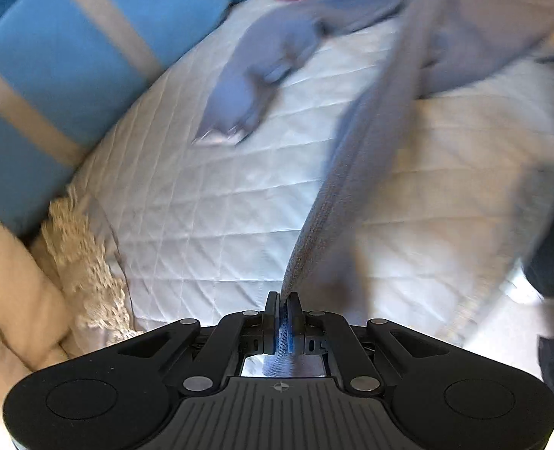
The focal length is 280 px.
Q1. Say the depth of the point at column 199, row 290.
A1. 25.6 cm

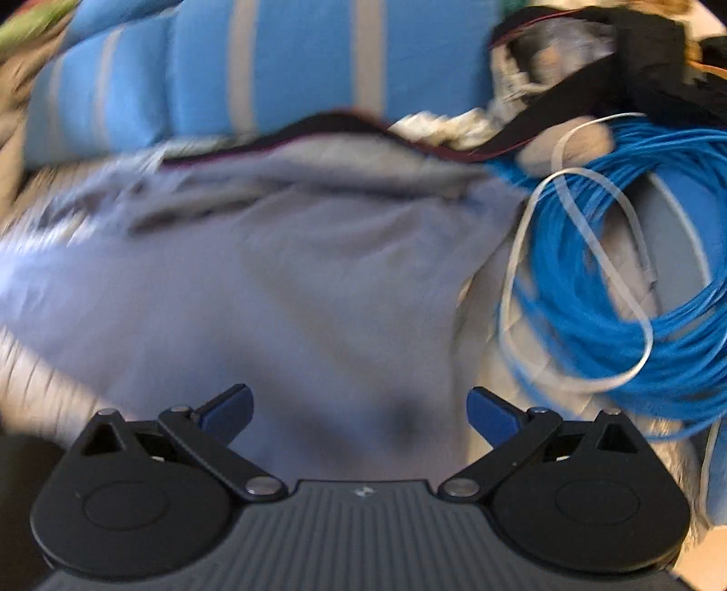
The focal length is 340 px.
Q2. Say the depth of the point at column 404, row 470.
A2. 18.4 cm

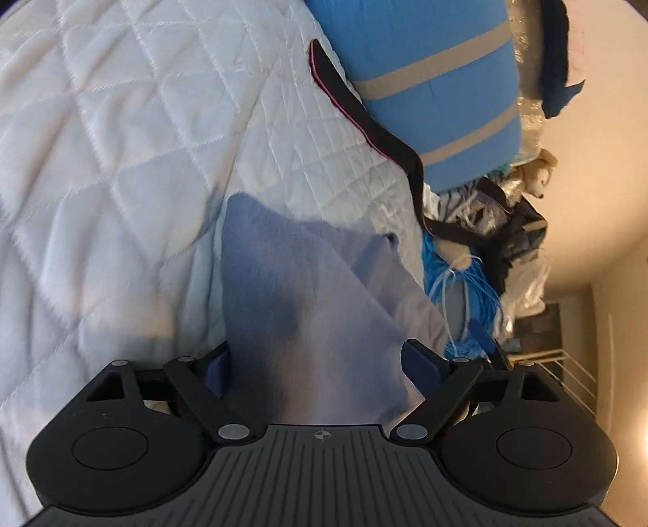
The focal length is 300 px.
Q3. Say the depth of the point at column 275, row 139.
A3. 20.8 cm

